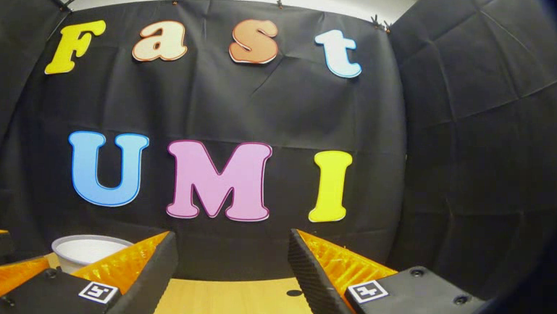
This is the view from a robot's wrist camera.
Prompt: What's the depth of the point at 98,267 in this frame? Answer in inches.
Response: 2.9 in from the camera.

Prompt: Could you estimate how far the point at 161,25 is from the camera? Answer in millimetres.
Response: The depth is 678 mm.

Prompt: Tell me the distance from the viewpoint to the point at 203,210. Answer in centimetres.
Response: 66.8 cm, roughly.

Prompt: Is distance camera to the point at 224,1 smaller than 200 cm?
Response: yes

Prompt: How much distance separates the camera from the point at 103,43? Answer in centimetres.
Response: Roughly 58.6 cm.

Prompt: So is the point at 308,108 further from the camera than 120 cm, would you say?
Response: no

